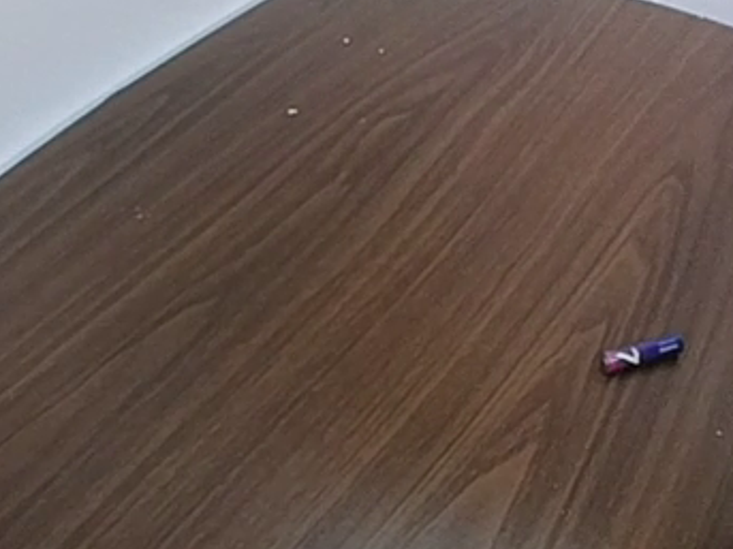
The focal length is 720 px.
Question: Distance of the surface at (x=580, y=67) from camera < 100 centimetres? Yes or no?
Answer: Yes

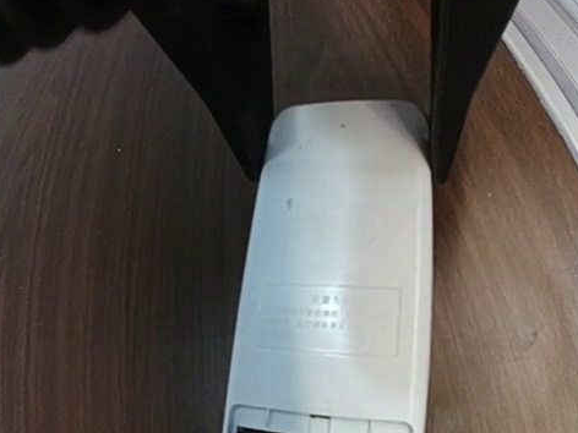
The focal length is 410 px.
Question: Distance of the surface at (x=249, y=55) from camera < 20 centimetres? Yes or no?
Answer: Yes

